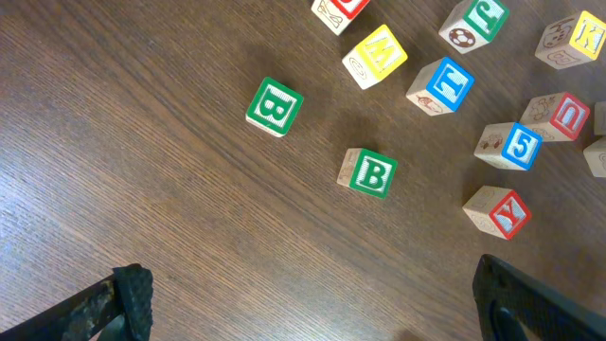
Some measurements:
What's the depth to the surface at (85, 23)? Report lengths in cm. Reply in plain English.
Answer: Along the camera's viewing axis, the surface at (85, 23) is 21.0 cm out.
What's the depth to the surface at (225, 62)? Report lengths in cm. Reply in plain English.
Answer: Along the camera's viewing axis, the surface at (225, 62) is 22.8 cm out.
What's the depth to the surface at (310, 218)? Report lengths in cm. Reply in plain English.
Answer: Along the camera's viewing axis, the surface at (310, 218) is 24.6 cm out.
What's the depth to the surface at (201, 110)? Report lengths in cm. Reply in plain English.
Answer: Along the camera's viewing axis, the surface at (201, 110) is 22.6 cm out.
